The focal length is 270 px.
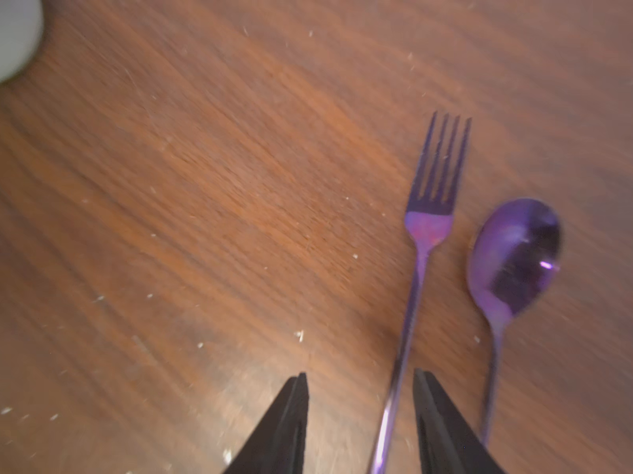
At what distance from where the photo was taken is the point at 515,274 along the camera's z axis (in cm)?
10.9

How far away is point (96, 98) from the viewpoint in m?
0.189

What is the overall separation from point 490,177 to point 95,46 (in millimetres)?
260

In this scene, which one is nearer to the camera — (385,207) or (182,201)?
(385,207)

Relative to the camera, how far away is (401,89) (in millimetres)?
146

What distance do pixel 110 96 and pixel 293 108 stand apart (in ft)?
0.404

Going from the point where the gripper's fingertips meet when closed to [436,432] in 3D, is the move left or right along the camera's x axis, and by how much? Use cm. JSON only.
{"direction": "right", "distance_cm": 2.1}

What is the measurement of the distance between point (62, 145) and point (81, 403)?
0.149m

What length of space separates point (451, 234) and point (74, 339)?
8.72 inches

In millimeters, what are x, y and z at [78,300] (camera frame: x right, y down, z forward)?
(-141, 36, 174)

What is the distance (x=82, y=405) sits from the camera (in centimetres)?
16.6

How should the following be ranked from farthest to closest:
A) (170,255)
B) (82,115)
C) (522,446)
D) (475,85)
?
(82,115), (170,255), (475,85), (522,446)

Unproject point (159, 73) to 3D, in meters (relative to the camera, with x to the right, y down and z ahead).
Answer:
(-0.099, -0.097, 0.181)

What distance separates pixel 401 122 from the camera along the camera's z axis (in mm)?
143

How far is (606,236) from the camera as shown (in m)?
0.115

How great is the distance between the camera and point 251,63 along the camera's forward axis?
0.168 meters

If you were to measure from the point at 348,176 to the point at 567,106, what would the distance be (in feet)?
0.390

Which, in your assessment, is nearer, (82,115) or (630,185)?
(630,185)

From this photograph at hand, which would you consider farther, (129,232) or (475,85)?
(129,232)

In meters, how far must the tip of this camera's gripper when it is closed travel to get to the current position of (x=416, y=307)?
0.055

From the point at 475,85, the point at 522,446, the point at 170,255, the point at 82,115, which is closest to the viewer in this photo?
the point at 522,446

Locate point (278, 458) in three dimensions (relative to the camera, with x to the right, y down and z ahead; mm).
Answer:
(-9, 50, 66)

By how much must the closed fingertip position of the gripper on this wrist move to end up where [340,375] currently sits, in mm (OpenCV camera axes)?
(2, 15, 40)

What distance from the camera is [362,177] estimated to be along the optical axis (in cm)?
14.5

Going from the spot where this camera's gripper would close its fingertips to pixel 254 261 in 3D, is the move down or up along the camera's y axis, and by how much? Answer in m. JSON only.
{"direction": "up", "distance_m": 0.038}

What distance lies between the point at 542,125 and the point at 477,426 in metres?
0.145

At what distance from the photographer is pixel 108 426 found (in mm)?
161
